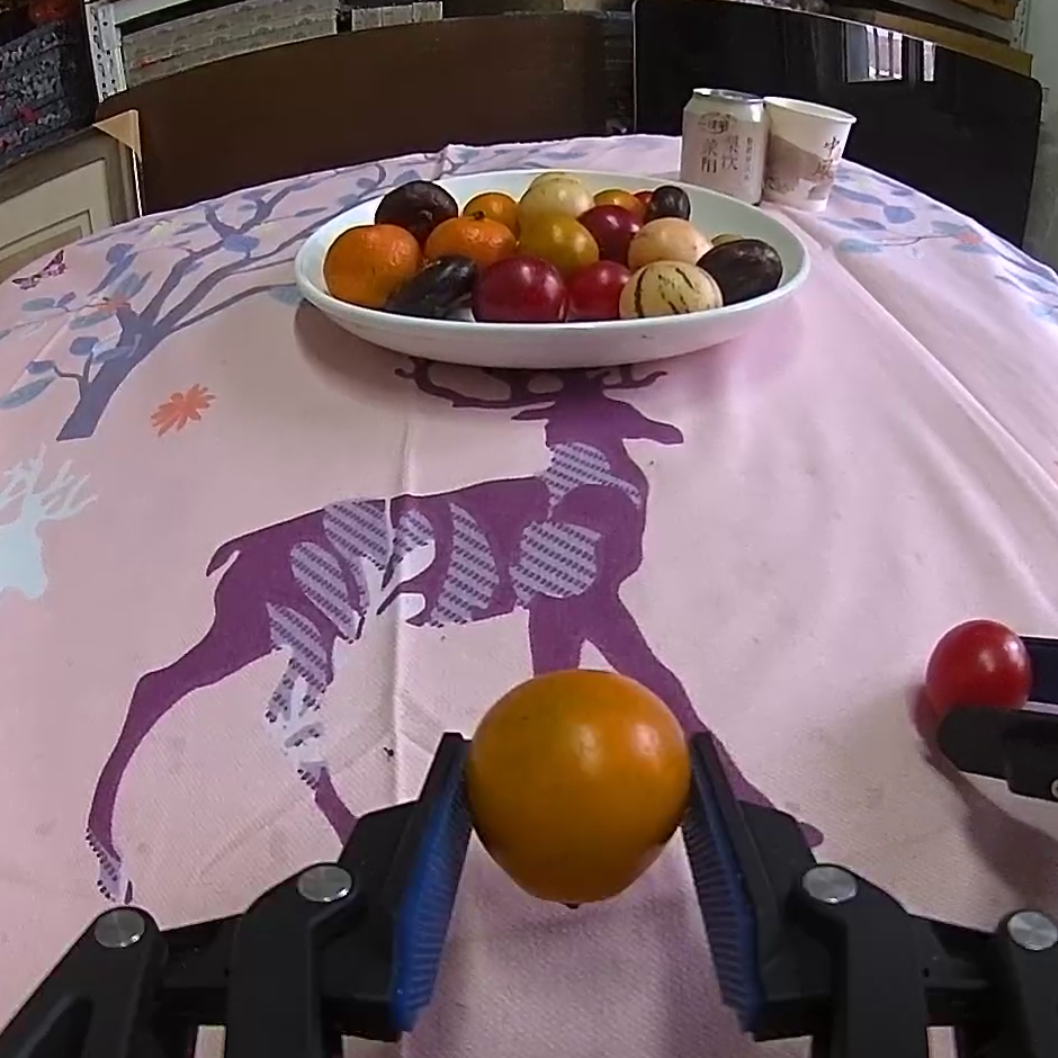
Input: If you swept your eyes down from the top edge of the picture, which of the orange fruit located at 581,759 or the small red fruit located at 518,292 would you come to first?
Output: the small red fruit
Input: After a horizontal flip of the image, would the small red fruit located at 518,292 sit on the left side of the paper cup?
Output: no
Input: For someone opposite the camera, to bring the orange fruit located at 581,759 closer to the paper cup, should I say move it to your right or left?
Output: left
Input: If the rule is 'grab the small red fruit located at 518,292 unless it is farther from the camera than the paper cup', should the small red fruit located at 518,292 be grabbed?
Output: yes
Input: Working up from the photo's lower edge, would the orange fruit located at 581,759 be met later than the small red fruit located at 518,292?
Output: no
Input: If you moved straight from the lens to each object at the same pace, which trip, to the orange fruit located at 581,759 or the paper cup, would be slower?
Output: the paper cup
